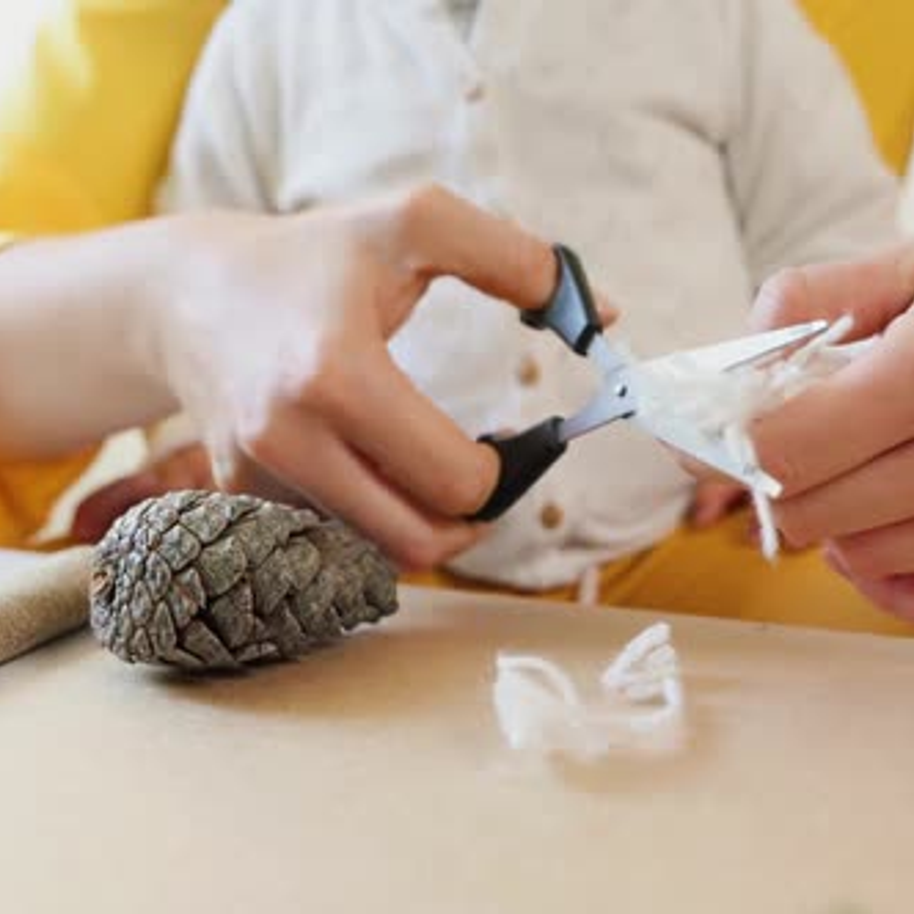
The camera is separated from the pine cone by 568 mm.
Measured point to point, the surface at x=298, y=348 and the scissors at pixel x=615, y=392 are 105 mm apart.
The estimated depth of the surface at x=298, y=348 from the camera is 629 mm.
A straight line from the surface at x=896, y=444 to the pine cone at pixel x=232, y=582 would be 187 mm long.
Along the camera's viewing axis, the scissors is 594 mm out.
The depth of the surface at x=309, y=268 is 644 mm.
